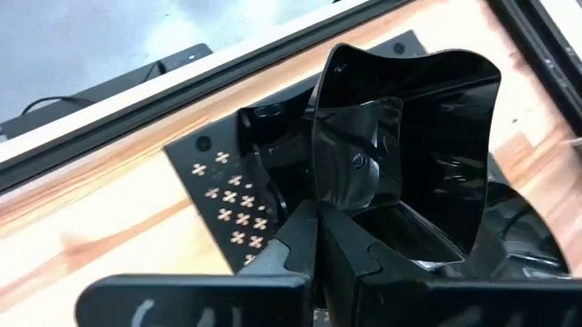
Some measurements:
> Is it more than 70 cm from the camera to the point at (490, 33)? Reply YES or NO.
NO
> Camera distance of the point at (75, 22)? No need to be exact.
It's about 112 cm away.
> What's the camera depth reading for the point at (314, 240)? No need to be exact.
The point at (314, 240) sits about 7 cm away.
> distance from camera to the point at (140, 78)? No need to be exact.
Looks like 59 cm.
> Compute the depth of the point at (348, 26) in camera coordinates. No need to be exact.
Roughly 39 cm.
